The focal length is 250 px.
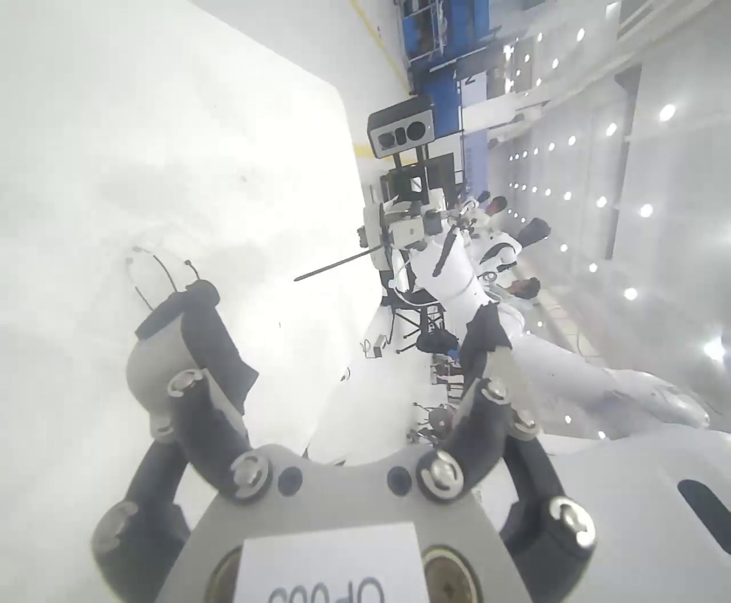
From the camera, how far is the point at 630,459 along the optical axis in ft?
1.071

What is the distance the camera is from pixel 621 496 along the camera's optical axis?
0.293 m

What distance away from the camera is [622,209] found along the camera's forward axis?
4.323 m

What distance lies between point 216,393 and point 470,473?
0.073 meters

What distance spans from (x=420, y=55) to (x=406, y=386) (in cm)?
527.2

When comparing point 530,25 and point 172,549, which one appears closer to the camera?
point 172,549

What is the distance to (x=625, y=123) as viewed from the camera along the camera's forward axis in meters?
4.132

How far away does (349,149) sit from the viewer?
2.249ft

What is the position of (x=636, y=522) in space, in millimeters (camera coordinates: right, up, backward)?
(303, -237, -270)

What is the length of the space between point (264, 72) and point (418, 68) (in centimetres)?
536.2

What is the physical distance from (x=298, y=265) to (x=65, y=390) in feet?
1.033

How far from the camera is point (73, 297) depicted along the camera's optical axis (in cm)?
18.8

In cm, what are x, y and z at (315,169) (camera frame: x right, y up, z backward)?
(-7.3, 26.4, -51.5)

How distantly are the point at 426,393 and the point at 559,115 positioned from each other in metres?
5.861

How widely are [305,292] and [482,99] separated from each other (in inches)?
238.13

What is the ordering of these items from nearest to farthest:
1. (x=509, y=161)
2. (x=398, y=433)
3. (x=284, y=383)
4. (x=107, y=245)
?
(x=107, y=245) < (x=284, y=383) < (x=398, y=433) < (x=509, y=161)

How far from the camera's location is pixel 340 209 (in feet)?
2.016

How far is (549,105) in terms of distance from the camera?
4700 millimetres

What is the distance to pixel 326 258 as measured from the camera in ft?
1.767

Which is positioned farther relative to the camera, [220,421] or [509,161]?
[509,161]

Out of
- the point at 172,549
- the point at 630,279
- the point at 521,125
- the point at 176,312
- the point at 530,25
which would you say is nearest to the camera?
the point at 172,549

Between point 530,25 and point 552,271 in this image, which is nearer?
point 530,25

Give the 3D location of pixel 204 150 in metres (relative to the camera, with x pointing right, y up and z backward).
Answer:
(-0.170, 0.172, -0.293)
